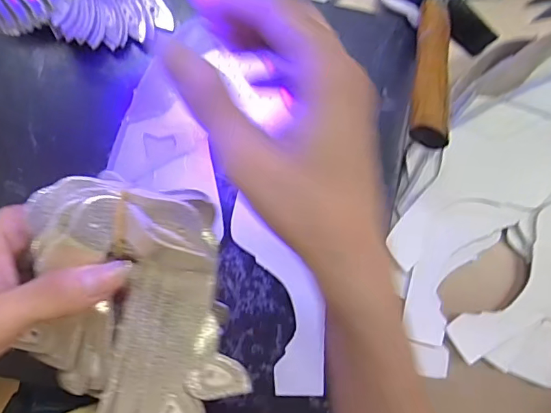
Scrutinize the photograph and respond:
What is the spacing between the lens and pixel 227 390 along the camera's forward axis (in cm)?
23.1

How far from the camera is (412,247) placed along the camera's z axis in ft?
1.167

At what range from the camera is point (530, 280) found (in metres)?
0.373

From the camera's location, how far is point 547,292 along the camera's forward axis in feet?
1.221

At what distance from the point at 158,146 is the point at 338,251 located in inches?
6.98

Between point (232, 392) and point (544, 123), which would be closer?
point (232, 392)

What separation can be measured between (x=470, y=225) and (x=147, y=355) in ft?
0.861

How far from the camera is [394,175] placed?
1.163 ft

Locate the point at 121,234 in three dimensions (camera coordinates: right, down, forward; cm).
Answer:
(-6.7, 1.2, 19.8)

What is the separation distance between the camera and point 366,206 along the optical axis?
0.194 meters

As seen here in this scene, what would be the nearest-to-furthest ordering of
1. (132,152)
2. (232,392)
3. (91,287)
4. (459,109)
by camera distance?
(91,287) < (232,392) < (132,152) < (459,109)

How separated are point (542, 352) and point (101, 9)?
0.402 metres

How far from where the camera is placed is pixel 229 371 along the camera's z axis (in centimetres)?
23.2

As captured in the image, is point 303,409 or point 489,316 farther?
point 489,316

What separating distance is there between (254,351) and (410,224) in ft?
0.477

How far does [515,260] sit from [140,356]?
0.300 metres

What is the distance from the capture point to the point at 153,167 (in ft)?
1.048

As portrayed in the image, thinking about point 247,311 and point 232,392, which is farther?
point 247,311

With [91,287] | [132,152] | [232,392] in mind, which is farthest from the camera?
[132,152]

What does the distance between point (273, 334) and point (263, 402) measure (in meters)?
0.047

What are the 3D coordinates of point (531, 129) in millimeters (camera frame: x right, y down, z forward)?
(186, -57, 363)

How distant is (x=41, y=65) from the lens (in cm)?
31.6

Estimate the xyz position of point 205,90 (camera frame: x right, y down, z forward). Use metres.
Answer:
(-0.030, -0.049, 0.194)
